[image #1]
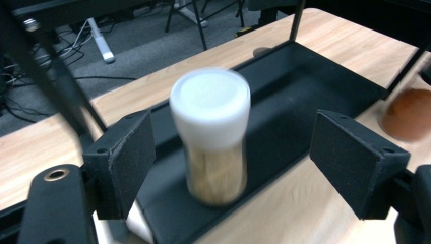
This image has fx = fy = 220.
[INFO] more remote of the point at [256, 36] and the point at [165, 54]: point at [165, 54]
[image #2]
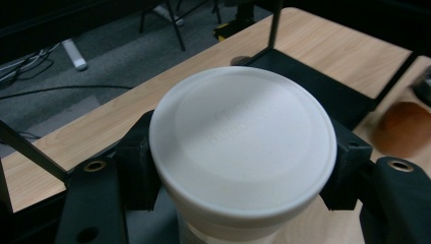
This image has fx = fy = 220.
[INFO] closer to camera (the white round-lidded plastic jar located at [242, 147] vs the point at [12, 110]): white round-lidded plastic jar located at [242, 147]
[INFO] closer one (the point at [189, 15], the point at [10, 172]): point at [10, 172]
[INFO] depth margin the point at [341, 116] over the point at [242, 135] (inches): 9.3
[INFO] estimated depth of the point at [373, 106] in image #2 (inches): 12.8
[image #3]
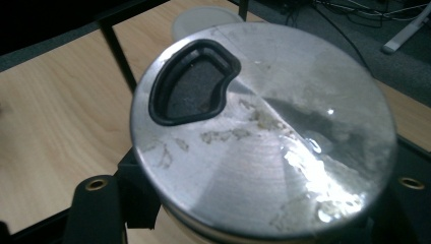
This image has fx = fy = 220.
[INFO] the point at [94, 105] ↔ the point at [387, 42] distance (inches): 82.7
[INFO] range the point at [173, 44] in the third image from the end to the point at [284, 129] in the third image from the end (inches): 76.4
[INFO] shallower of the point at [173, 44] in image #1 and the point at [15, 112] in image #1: point at [15, 112] in image #1
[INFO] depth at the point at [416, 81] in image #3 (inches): 58.6
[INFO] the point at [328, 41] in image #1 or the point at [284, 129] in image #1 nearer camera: point at [284, 129] in image #1
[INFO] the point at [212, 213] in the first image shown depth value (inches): 9.6
